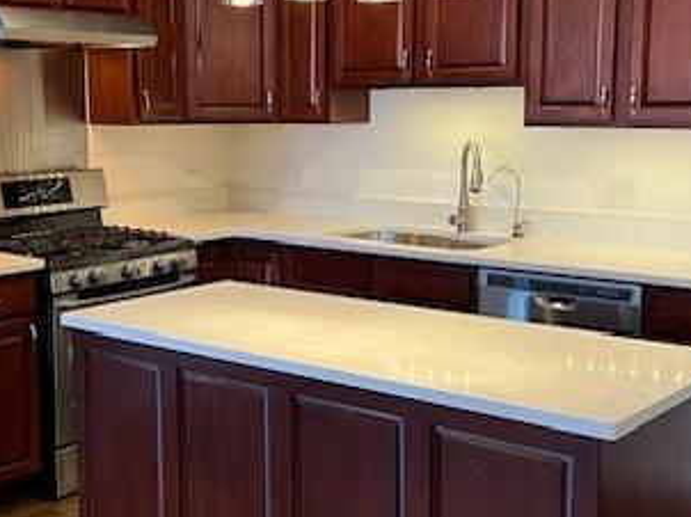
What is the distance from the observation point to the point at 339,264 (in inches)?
170

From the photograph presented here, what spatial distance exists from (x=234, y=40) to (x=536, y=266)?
176 centimetres

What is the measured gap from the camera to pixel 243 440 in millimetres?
2480

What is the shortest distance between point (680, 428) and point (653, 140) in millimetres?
2111

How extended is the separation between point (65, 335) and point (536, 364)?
7.04 feet

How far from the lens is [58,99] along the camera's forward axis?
4.48m

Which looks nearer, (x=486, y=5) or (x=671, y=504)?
(x=671, y=504)

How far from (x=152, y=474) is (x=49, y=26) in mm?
2050

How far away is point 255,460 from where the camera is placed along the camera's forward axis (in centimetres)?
247

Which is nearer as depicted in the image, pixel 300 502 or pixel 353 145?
pixel 300 502

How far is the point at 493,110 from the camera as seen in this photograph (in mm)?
4549

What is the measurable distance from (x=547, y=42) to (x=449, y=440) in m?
2.24

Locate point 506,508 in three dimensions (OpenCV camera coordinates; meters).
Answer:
(0.30, 0.48, 2.09)

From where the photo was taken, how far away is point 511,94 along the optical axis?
14.7ft

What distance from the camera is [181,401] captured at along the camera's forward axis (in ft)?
8.47

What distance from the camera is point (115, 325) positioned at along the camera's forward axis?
261 centimetres

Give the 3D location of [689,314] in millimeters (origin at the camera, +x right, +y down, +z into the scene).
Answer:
(1082, 176, 3524)

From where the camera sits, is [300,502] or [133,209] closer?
[300,502]

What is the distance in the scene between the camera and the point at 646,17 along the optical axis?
3770 mm

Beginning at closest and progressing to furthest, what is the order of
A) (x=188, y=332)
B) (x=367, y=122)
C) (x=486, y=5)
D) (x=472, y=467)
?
(x=472, y=467) < (x=188, y=332) < (x=486, y=5) < (x=367, y=122)

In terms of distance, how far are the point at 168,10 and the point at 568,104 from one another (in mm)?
1770

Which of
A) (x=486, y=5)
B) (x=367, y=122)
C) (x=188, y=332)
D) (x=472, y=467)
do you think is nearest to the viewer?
(x=472, y=467)

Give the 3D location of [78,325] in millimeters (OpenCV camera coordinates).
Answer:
(-679, 172, 2699)
